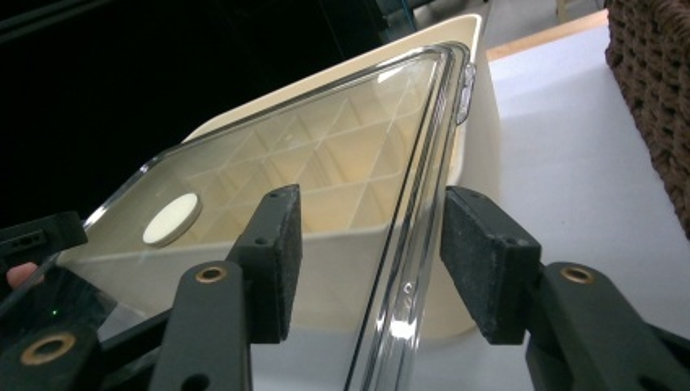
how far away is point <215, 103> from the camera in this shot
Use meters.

1.262

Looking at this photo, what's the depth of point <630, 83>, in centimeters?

20.0

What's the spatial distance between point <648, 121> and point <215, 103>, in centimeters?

128.1

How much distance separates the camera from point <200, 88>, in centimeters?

121.9

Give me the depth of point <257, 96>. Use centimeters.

139.0

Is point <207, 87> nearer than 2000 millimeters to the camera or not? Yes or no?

yes

